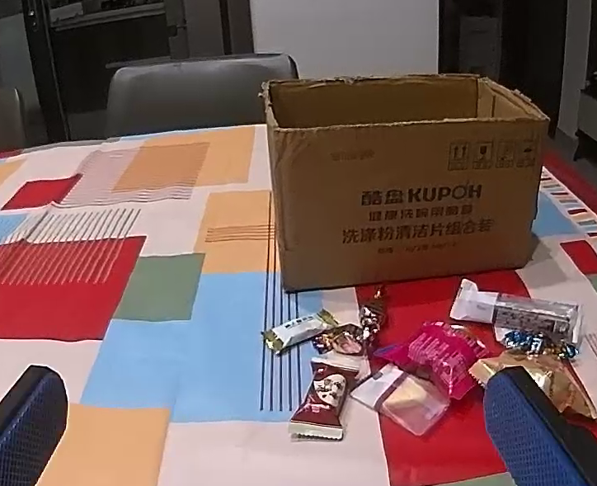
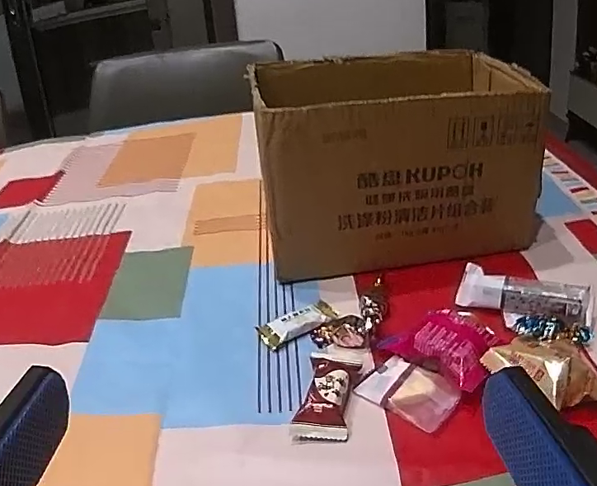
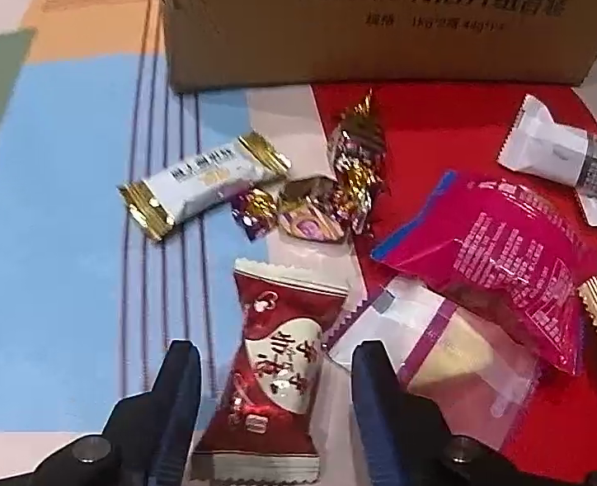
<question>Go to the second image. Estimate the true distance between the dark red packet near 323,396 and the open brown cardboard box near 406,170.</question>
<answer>The dark red packet near 323,396 and the open brown cardboard box near 406,170 are 17.7 cm apart.</answer>
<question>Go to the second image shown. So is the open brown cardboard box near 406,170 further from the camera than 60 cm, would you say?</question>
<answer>no</answer>
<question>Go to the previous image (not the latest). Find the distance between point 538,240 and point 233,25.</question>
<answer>Measured in 3D, the distance from point 538,240 to point 233,25 is 126.4 cm.</answer>
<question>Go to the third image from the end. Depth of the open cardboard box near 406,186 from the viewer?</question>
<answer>In camera coordinates, the open cardboard box near 406,186 has a depth of 39.4 cm.</answer>
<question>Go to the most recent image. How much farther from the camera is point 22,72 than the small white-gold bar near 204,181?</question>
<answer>Relative to the small white-gold bar near 204,181, point 22,72 is further back by 4.2 cm.</answer>
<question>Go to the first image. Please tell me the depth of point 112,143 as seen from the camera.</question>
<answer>Point 112,143 is at a depth of 81.4 cm.</answer>
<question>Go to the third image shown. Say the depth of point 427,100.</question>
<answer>Looking through the camera, point 427,100 is about 22.8 cm away.</answer>
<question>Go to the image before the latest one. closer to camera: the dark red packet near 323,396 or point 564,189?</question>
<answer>Between the dark red packet near 323,396 and point 564,189, the lens is nearest to the dark red packet near 323,396.</answer>
